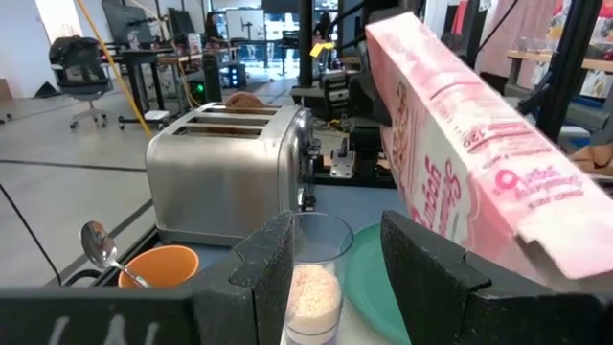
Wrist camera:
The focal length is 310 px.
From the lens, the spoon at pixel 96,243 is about 30.8 centimetres away.
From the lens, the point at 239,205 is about 48.9 centimetres away.
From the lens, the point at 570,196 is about 15.1 centimetres away.
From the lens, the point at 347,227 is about 33.1 centimetres away.
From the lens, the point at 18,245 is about 188.0 centimetres away.
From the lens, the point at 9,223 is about 209.9 centimetres away.
